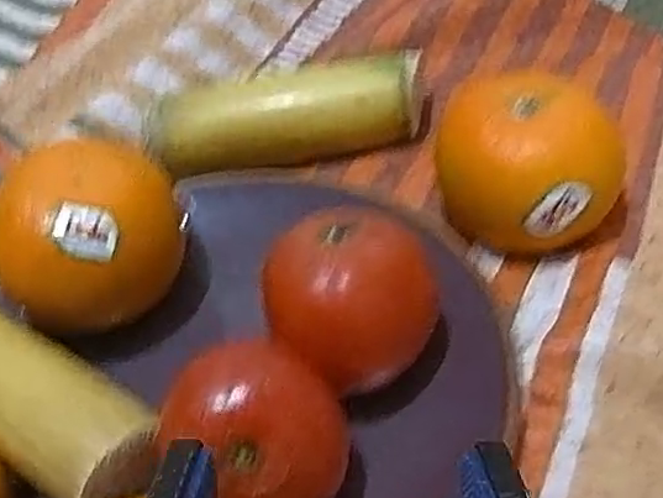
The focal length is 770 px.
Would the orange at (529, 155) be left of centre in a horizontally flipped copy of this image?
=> yes
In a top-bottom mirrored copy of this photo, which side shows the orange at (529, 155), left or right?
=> right
